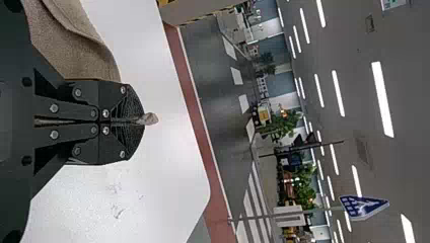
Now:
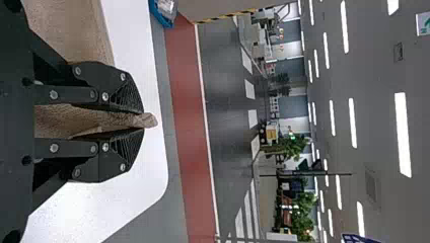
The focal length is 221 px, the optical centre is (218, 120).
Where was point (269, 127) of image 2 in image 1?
[260, 108]
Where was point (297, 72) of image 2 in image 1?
[280, 49]
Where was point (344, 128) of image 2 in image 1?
[331, 98]
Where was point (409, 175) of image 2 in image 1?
[392, 135]
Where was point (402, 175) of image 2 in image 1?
[386, 136]
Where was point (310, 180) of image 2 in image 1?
[307, 152]
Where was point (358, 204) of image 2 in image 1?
[353, 167]
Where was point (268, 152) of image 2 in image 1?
[263, 133]
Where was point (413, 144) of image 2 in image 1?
[392, 107]
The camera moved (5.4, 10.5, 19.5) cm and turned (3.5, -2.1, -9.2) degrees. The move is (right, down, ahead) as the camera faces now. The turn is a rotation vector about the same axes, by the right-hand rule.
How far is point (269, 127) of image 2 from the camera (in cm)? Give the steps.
In image 1: (260, 108)
Lens distortion: small
Corrected for the turn = (260, 108) rotated by (-3.5, 2.1, 9.2) degrees = (269, 129)
Parallax in y = 129 − 127 = 2 px, too small to triangulate
Depth ≈ 862.8 cm
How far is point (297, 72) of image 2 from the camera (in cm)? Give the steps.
In image 1: (280, 49)
Lens distortion: small
Corrected for the turn = (280, 49) rotated by (-3.5, 2.1, 9.2) degrees = (297, 74)
Parallax in y = 74 − 72 = 2 px, too small to triangulate
Depth ≈ 1231.1 cm
